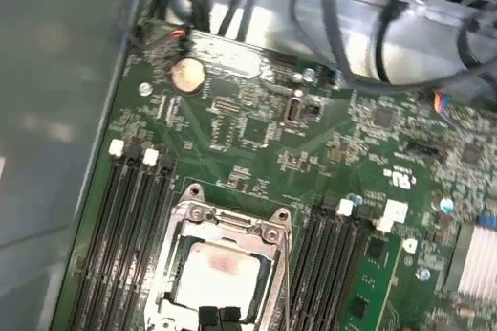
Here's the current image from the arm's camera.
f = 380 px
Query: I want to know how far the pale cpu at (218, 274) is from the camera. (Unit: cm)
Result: 22.3 centimetres
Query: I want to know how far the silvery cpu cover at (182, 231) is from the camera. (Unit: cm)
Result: 22.5 centimetres
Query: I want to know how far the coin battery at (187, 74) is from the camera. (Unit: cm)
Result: 22.7 centimetres
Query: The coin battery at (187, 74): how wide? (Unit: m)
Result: 0.021 metres
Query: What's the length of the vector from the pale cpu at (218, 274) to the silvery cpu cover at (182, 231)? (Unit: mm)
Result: 33 millimetres
